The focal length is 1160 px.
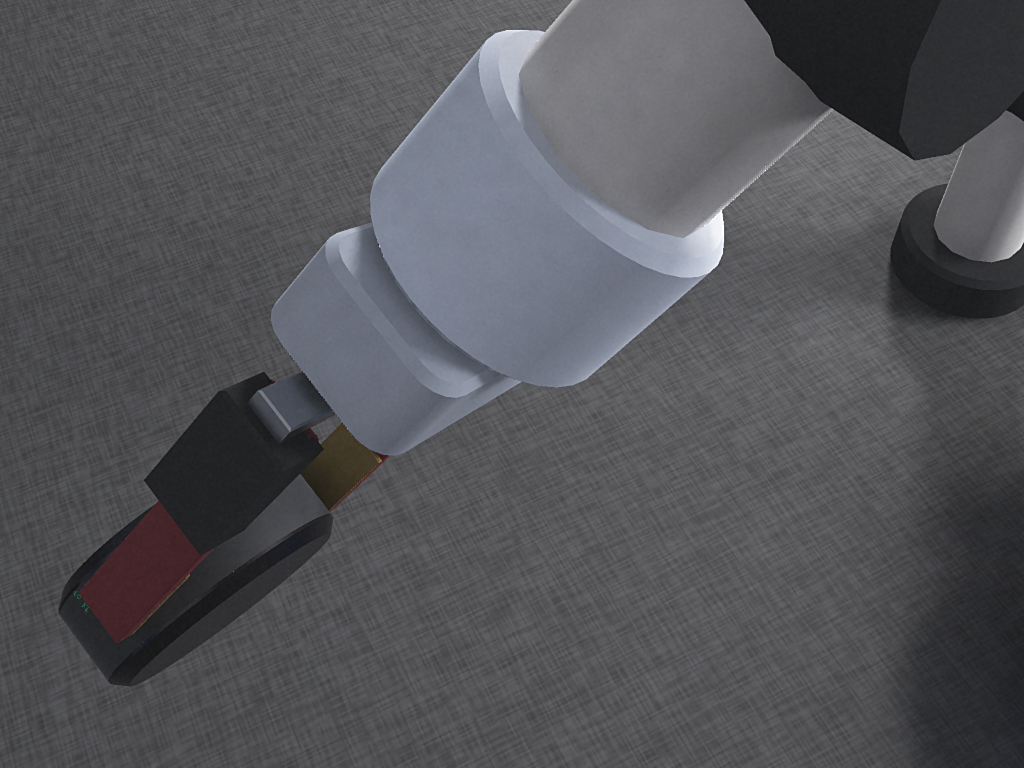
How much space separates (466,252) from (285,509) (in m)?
0.14

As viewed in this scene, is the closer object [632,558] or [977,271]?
[632,558]

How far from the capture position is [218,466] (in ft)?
0.87

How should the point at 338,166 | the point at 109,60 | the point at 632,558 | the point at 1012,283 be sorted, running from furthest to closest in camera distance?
the point at 109,60 → the point at 338,166 → the point at 1012,283 → the point at 632,558

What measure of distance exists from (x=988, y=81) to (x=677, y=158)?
0.06 meters

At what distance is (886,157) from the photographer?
82.1 cm

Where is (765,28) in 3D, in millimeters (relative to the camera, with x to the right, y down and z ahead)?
(46, -64, 210)

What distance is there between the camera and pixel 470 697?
0.59 meters

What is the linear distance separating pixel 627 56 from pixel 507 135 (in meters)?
0.03

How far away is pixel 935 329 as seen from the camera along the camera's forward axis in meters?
0.73

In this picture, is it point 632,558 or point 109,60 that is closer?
point 632,558

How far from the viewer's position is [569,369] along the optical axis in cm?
26.5

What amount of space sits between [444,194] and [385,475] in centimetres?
43.8

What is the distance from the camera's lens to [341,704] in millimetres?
588

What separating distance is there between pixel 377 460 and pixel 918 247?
1.529 ft

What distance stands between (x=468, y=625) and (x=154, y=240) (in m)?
0.35

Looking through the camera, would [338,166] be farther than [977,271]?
Yes

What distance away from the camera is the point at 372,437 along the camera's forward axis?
262mm

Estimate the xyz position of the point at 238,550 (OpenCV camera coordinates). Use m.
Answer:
(-0.080, 0.048, 0.338)

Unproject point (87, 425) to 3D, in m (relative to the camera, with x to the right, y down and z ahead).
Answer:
(-0.253, 0.025, 0.692)

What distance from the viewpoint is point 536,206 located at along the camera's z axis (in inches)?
9.17

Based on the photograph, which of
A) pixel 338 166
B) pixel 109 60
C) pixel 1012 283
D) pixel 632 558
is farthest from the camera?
pixel 109 60

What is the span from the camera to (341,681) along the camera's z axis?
596mm
